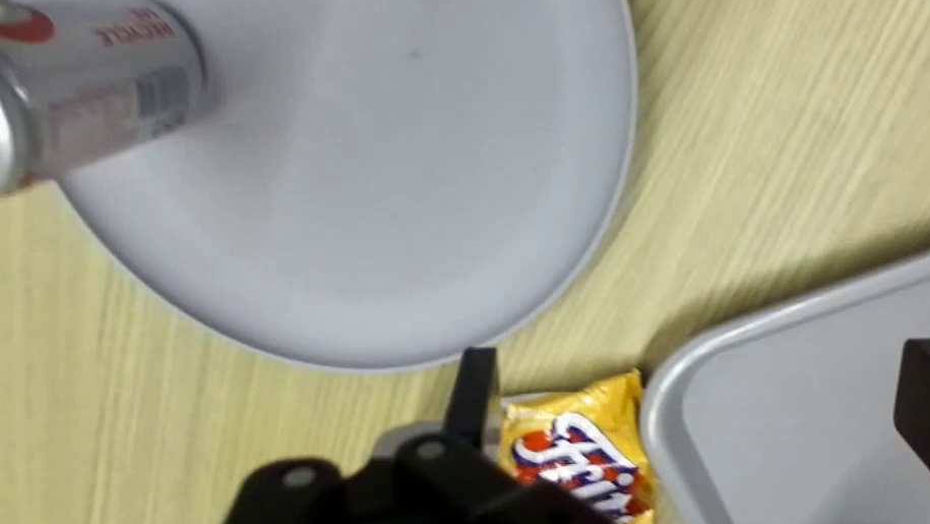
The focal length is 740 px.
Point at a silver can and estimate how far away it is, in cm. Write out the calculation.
Position in the image: (53, 81)
Edges: (41, 3), (58, 172)
Size in pixels = √((58 − 41)² + (172 − 3)²) = 170 px
Real size ≈ 5.5 cm
Distance = focal length × real size / size in pixels = 740 × 5.5 / 170 = 23.9 cm
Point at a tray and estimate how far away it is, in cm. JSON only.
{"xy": [781, 456], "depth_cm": 37.6}
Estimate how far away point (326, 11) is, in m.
0.305
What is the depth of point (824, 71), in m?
0.297
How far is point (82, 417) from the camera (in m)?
0.416
